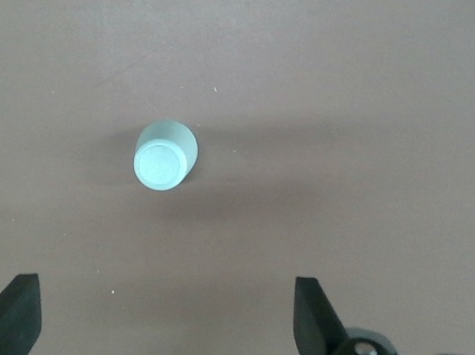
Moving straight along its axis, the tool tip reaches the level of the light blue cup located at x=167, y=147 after 28.8cm.
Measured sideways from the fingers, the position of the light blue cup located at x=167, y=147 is 2.1cm left.
